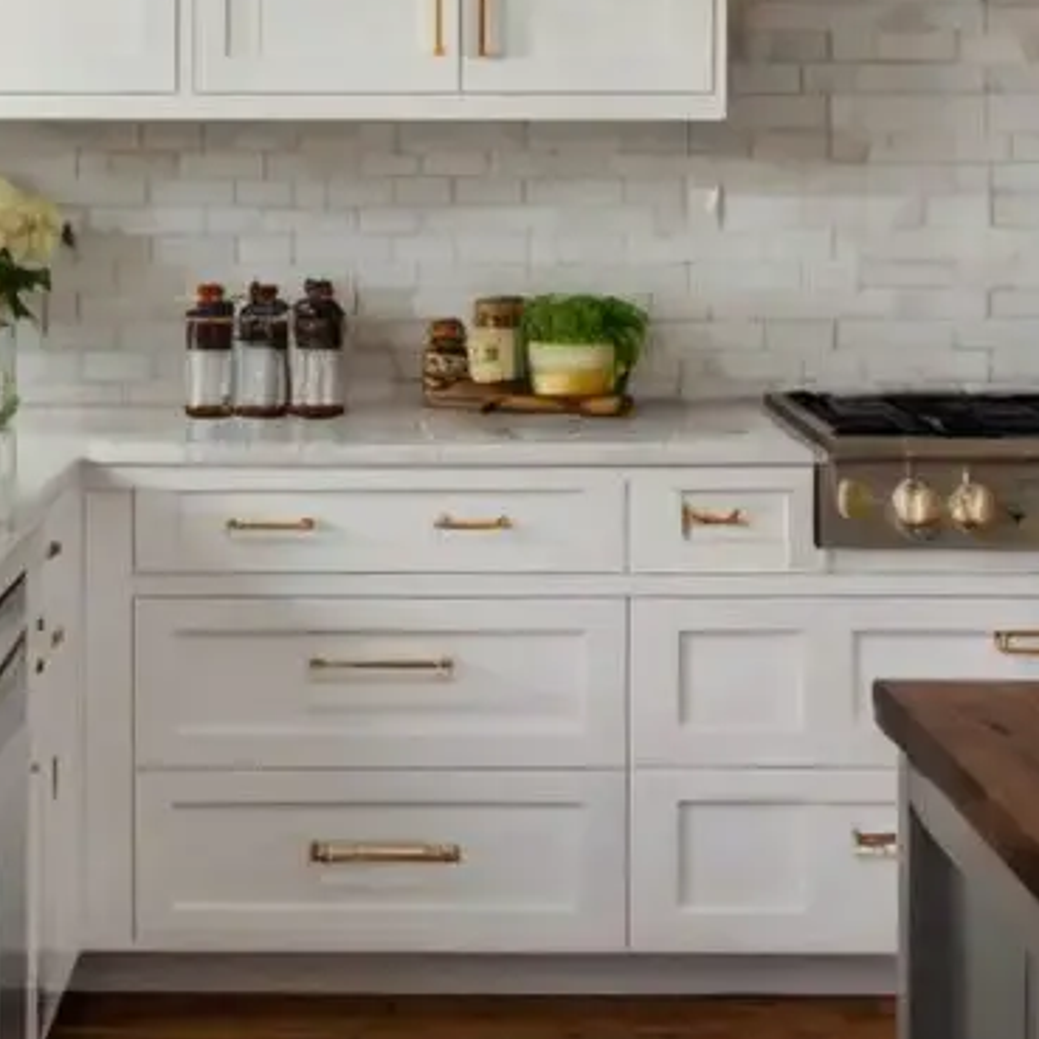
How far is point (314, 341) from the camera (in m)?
3.73
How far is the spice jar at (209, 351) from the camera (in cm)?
374.6
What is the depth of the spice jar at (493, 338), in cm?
380.5
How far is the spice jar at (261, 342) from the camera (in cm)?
374.4
